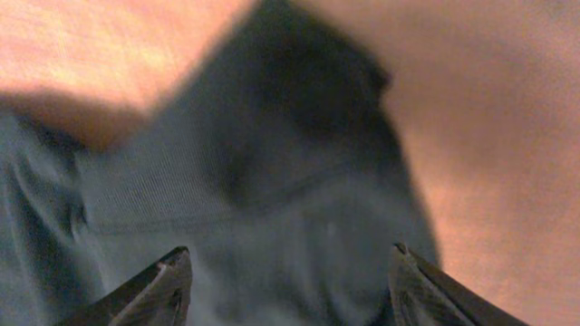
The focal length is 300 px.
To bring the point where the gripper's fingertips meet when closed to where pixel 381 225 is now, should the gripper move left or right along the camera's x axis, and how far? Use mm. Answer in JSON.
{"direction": "right", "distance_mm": 47}

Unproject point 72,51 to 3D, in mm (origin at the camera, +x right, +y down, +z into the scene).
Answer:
(-102, -53, 139)

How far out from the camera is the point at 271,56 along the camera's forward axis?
143mm

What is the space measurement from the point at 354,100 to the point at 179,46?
3.50 inches

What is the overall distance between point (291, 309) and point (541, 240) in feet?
0.481

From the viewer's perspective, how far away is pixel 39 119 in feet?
0.469

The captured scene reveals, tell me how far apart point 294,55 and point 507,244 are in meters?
0.157

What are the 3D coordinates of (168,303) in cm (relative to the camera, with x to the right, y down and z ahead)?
(-3.3, 3.9, 8.0)

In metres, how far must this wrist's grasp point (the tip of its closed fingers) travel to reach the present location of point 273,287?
0.067

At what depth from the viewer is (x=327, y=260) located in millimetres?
150

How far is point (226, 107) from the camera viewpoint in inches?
5.63

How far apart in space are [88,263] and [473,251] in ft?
0.689

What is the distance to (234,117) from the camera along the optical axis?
14.3 cm

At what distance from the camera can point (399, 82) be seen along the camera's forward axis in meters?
0.148

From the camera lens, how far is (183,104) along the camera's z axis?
0.144 metres

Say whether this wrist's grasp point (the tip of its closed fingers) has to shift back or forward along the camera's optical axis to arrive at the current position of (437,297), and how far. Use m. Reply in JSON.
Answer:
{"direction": "back", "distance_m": 0.030}

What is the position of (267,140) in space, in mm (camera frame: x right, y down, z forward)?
(-9, -10, 142)

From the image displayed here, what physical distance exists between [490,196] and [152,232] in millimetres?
179

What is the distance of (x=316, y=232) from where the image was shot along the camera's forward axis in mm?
147

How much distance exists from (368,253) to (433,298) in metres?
0.088

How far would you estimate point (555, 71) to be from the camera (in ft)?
0.495

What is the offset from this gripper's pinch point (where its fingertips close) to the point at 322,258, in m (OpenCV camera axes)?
(0.018, 0.015, 0.055)
